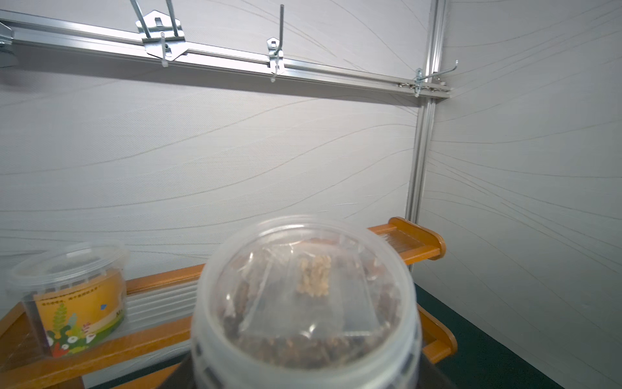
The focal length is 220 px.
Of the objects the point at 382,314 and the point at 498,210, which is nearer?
the point at 382,314

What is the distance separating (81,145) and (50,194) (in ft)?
0.29

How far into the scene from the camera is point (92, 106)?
1.129 ft

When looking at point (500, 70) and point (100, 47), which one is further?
point (500, 70)

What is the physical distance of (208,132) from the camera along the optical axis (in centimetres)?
42.5

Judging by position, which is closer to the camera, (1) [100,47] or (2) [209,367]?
(2) [209,367]

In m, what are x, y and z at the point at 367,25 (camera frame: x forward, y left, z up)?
(0.519, -0.143, 0.363)

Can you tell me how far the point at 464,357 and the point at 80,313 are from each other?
66.1 centimetres

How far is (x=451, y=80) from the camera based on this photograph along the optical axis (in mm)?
616

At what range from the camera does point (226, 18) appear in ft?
1.28

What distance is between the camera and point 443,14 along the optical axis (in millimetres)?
598

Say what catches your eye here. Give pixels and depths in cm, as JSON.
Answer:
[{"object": "yellow-labelled tub", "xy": [74, 296], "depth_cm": 16.1}, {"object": "shelf", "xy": [418, 242], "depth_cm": 35.4}]

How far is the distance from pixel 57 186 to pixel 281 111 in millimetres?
399

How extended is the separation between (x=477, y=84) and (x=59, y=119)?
861mm

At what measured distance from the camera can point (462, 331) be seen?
54.4 centimetres

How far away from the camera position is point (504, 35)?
504 mm

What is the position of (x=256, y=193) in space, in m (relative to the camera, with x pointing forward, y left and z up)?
(0.498, 0.116, -0.011)

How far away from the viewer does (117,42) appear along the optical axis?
30.0 centimetres
